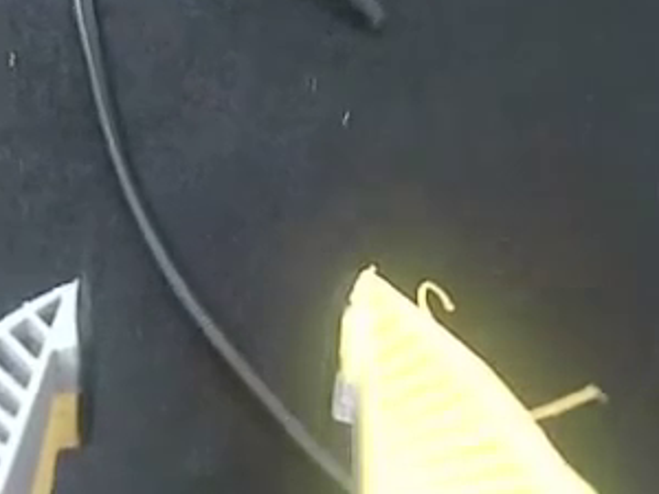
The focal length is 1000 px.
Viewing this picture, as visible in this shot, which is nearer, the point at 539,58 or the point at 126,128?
the point at 126,128

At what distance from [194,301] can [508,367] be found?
0.063 metres

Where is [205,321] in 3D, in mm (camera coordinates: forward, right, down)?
(183, -23, 14)

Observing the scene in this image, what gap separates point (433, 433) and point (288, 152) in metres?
0.110

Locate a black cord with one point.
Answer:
[143,225]

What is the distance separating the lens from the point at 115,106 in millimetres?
192

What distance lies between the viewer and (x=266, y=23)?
0.683 feet

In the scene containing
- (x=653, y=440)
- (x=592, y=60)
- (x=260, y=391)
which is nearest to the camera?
(x=260, y=391)

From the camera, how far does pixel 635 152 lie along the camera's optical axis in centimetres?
22.7

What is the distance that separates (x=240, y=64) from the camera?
0.203 meters

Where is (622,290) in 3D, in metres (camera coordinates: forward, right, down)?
(0.216, 0.059, 0.008)

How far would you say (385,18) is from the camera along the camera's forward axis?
21.5cm

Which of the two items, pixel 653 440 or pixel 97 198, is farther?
pixel 653 440

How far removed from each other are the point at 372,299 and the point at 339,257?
84 millimetres

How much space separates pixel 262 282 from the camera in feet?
0.630

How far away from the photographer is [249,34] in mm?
206

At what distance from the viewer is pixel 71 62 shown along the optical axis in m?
0.191
